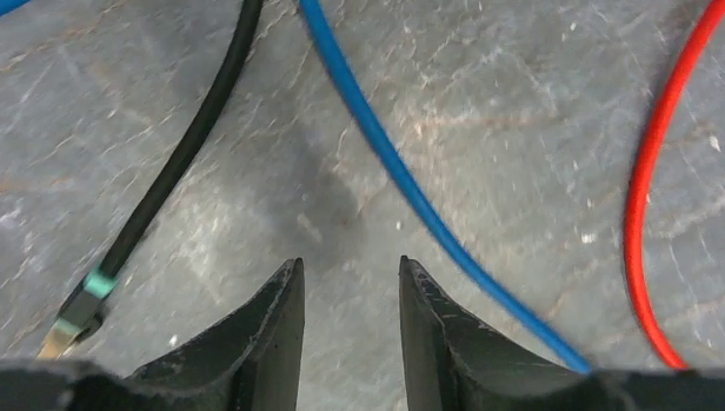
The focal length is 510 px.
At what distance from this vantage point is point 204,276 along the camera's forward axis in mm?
182

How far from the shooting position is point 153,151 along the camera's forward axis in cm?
17.0

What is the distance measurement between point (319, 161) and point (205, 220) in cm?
4.5

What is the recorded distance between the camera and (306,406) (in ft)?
0.653

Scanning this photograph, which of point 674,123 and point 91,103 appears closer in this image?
point 91,103

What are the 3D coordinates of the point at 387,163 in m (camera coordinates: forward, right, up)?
(0.178, 0.009, 0.015)

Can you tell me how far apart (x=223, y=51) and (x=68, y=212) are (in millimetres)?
76

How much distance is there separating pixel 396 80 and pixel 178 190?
0.273 feet

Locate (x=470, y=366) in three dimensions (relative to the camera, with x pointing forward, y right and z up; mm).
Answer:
(74, 16, -24)

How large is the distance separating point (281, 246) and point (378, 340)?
5.3 cm

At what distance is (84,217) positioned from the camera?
0.564 ft

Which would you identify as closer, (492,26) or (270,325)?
(270,325)

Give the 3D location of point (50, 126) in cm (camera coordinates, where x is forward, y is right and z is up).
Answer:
(16.4, -10.1, 2.6)

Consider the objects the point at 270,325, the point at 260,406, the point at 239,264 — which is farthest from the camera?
the point at 239,264

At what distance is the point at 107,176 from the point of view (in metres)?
0.170

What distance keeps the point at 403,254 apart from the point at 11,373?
0.160 m

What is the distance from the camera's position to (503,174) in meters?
0.186

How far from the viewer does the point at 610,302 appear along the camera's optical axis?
0.205 m

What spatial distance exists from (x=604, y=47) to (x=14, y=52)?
0.642ft

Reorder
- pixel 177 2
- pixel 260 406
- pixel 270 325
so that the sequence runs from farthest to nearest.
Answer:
pixel 177 2 → pixel 270 325 → pixel 260 406

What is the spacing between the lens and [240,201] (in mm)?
177

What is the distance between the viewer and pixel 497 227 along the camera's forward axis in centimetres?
19.1

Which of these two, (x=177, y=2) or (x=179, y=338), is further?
(x=179, y=338)
